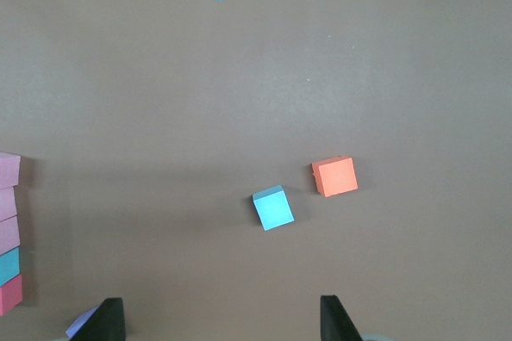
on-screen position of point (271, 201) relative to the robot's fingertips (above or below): Above
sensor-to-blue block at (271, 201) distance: 60.9 centimetres
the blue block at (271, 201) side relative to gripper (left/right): Right
